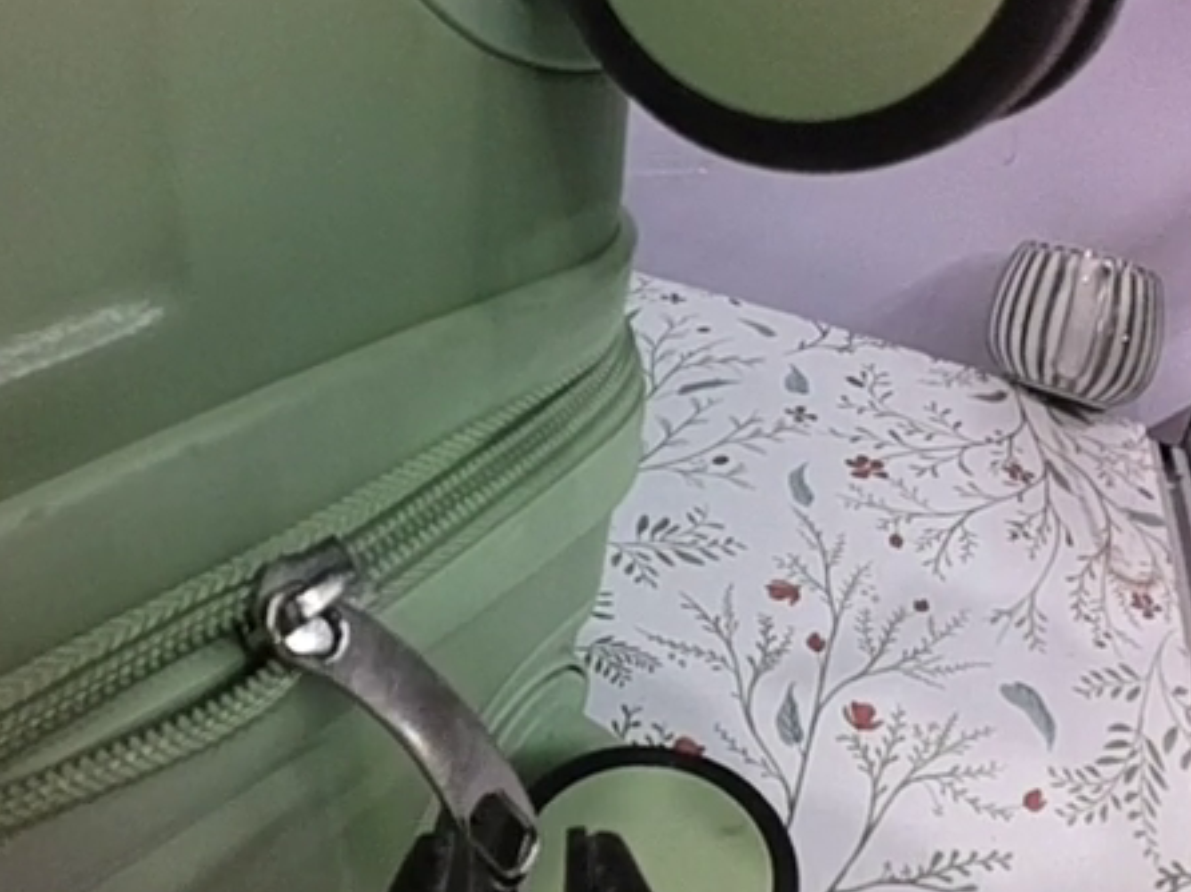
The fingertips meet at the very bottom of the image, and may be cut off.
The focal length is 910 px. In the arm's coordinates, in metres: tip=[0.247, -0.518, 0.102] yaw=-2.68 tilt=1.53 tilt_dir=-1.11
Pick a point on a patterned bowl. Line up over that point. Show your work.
Patterned bowl: pixel (1080, 313)
Where the gripper would land: (521, 868)
Error right in the image ≈ 0.273 m
Error up in the image ≈ 0.302 m
Image right, in the arm's axes = (cos(yaw), sin(yaw)) = (cos(-2.68), sin(-2.68)) = (-0.895, -0.445)
Image up, in the arm's axes = (-sin(yaw), cos(yaw)) = (0.445, -0.895)
Move = error right * image right + error up * image up = 0.273 * (-0.895, -0.445) + 0.302 * (0.445, -0.895) = (-0.110, -0.392) m
Target = tip + move = (0.247, -0.518) + (-0.110, -0.392) = (0.137, -0.910) m
Length of the move = sqrt((-0.110)^2 + (-0.392)^2) = 0.407 m
Already lined up (within 0.02 m)? 0.407 >= 0.02, so no
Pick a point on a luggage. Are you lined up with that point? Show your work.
Luggage: pixel (156, 247)
Where the gripper would land: (521, 868)
Error right in the image ≈ -0.038 m
Error up in the image ≈ 0.014 m
Image right, in the arm's axes = (cos(yaw), sin(yaw)) = (cos(-2.68), sin(-2.68)) = (-0.895, -0.445)
Image up, in the arm's axes = (-sin(yaw), cos(yaw)) = (0.445, -0.895)
Move = error right * image right + error up * image up = -0.038 * (-0.895, -0.445) + 0.014 * (0.445, -0.895) = (0.040, 0.004) m
Target = tip + move = (0.247, -0.518) + (0.040, 0.004) = (0.287, -0.514) m
Length of the move = sqrt(0.040^2 + 0.004^2) = 0.040 m
Lined up (within 0.02 m)? 0.040 >= 0.02, so no
